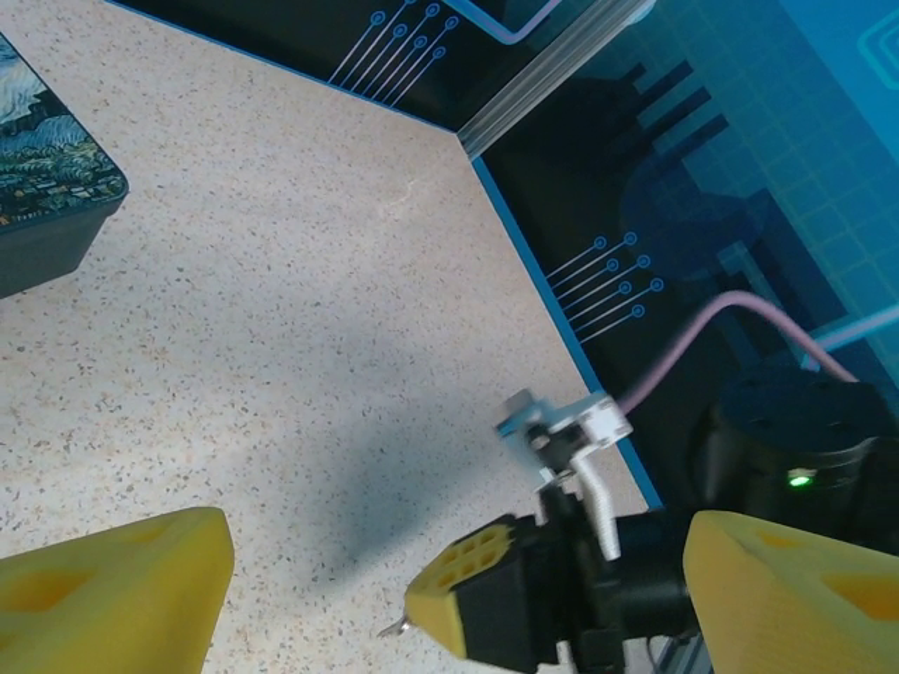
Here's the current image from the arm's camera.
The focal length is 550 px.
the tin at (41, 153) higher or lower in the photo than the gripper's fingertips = Higher.
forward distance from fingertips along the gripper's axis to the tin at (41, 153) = 7.6 inches.
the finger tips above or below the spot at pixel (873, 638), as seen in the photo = Above.
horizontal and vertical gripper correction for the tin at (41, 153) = Left 7.7 inches, up 1.3 inches.
